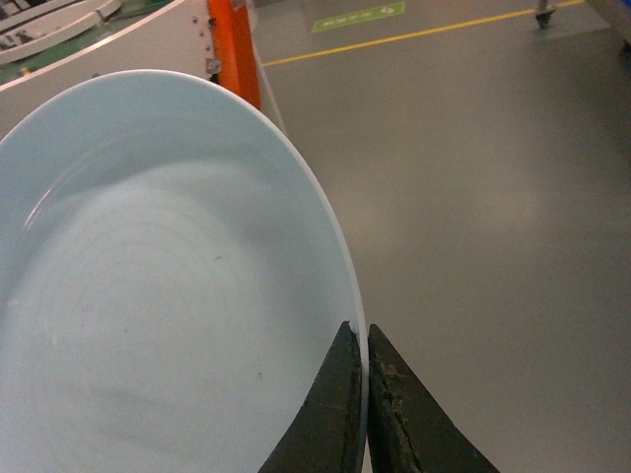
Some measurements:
What's the distance from my viewpoint to the blue tray at x=167, y=287, in cm?
Answer:
13.3
The point at x=295, y=392 is how far from the camera, in cm?
Answer:
10.5
I need the actual distance from the blue tray at x=167, y=287 to the point at x=122, y=318, not the on-screen one. Answer in cm.
Answer:
2.1
Looking at this photo, is the point at x=57, y=170 farther from the camera than the point at x=239, y=307?
Answer:
Yes
I want to know how far the point at x=78, y=335 is from the point at x=57, y=170. Answer in cm.
Answer:
6.3
Report the depth value at the point at x=241, y=186. Answer in cm.
Answer:
12.6
